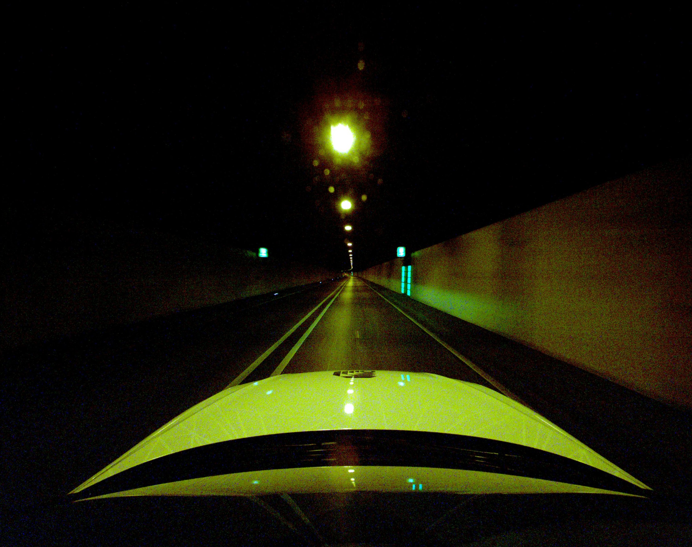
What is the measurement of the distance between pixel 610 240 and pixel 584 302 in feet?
3.00

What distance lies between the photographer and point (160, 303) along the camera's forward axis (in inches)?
330

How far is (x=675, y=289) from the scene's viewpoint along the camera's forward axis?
2703 millimetres

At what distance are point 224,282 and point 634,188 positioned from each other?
44.2 ft

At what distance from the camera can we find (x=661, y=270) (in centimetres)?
284

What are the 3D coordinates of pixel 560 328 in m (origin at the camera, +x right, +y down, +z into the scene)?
(3.36, 0.90, 4.15)

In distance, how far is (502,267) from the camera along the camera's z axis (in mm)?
5870

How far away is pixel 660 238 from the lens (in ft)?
9.41

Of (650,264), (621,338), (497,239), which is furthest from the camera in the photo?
(497,239)

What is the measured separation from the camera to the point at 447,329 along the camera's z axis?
6630 mm

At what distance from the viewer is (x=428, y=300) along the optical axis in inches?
448

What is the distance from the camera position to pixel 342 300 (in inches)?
605

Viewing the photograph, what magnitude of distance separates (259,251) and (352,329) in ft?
37.8

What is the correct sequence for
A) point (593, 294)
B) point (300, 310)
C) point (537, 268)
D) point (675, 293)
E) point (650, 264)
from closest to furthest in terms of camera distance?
1. point (675, 293)
2. point (650, 264)
3. point (593, 294)
4. point (537, 268)
5. point (300, 310)

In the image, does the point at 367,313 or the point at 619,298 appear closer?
the point at 619,298

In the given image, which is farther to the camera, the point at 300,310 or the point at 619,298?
the point at 300,310

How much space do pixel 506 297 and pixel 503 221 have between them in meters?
1.70

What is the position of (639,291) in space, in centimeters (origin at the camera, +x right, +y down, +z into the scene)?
(340, 23, 305)

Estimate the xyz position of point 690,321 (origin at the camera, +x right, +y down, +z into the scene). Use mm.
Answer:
(3383, 486, 2581)

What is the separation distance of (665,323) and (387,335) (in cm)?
464

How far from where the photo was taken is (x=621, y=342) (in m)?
3.22

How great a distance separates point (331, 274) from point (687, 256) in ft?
234

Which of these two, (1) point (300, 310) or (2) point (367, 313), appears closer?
(2) point (367, 313)
